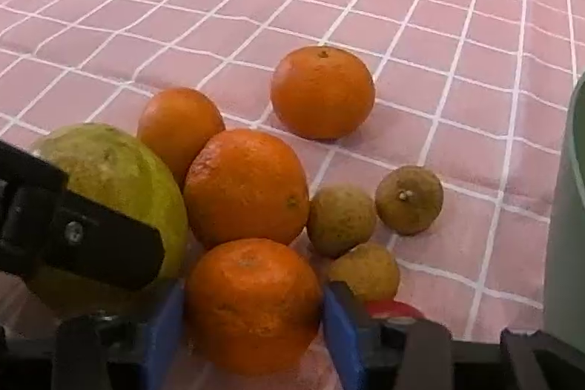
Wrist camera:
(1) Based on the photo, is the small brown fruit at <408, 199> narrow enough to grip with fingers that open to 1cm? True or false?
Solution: False.
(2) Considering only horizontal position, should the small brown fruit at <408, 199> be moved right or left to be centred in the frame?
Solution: Left.
